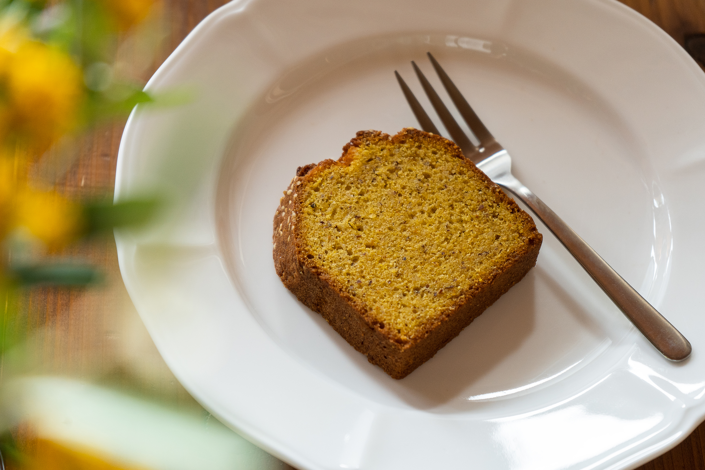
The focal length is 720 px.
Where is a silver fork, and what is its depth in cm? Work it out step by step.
Location: (555, 223)
Opposite edges: (396, 71), (684, 358)
Apparent size = sqrt((684 - 396)^2 + (358 - 71)^2) = 407 px
Actual size: about 13.5 cm
Distance = focal length * actual size / apparent size = 720 * 13.5 / 407 = 23.9 cm
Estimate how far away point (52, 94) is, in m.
0.115
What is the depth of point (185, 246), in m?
0.234
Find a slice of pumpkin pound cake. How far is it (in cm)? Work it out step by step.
Location: (400, 244)
Opposite edges: (273, 234), (536, 255)
Apparent size = sqrt((536 - 273)^2 + (255 - 234)^2) = 264 px
Actual size: about 8.5 cm
Distance = focal length * actual size / apparent size = 720 * 8.5 / 264 = 23.2 cm
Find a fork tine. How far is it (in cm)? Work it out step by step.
Location: (445, 115)
Opposite edges: (411, 61), (470, 154)
Apparent size = sqrt((470 - 411)^2 + (154 - 61)^2) = 110 px
Actual size: about 4.0 cm
Distance = focal length * actual size / apparent size = 720 * 4.0 / 110 = 26.2 cm
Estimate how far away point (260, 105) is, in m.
0.262
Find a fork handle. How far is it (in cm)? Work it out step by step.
Location: (605, 277)
Opposite edges: (504, 175), (686, 358)
Apparent size = sqrt((686 - 504)^2 + (358 - 175)^2) = 258 px
Actual size: about 8.3 cm
Distance = focal length * actual size / apparent size = 720 * 8.3 / 258 = 23.2 cm
